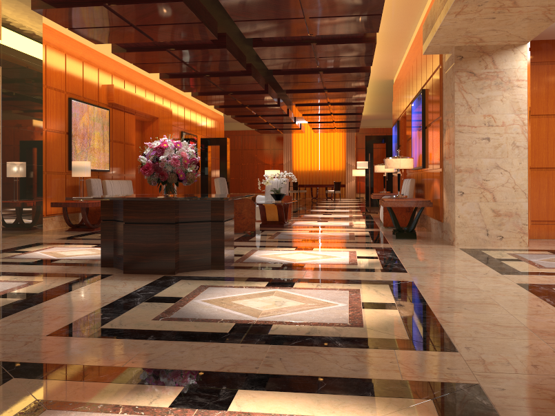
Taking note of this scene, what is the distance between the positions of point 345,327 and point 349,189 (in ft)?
96.4

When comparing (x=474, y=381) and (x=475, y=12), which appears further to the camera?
(x=475, y=12)

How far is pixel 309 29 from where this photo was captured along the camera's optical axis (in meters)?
9.61

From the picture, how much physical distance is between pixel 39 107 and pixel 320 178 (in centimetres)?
2335

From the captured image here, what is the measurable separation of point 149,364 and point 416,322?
1754 mm

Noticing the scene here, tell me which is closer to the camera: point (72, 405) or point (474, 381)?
point (72, 405)

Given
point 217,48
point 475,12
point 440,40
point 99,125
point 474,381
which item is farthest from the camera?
point 99,125

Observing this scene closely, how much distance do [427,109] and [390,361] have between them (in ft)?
27.8

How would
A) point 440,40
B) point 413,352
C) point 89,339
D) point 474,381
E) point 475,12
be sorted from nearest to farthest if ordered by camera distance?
1. point 474,381
2. point 413,352
3. point 89,339
4. point 475,12
5. point 440,40

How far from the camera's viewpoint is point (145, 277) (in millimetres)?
5696

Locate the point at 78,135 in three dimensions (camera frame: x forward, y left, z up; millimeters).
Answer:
(12280, 4075, 1486)

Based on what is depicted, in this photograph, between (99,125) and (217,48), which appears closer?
(217,48)

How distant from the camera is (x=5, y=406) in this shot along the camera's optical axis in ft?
7.93

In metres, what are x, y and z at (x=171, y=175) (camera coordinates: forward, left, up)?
(6.28, 1.10, 0.34)

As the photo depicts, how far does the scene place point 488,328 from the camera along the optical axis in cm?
377

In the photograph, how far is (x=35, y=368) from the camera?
2.90 meters

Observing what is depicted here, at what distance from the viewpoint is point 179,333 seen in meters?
3.61

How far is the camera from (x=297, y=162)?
33.3 m

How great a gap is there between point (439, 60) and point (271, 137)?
24207mm

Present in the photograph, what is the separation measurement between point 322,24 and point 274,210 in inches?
154

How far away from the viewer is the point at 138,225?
5853 millimetres

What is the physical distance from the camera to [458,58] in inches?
330

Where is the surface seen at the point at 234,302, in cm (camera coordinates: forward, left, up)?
(455, 32, -69)
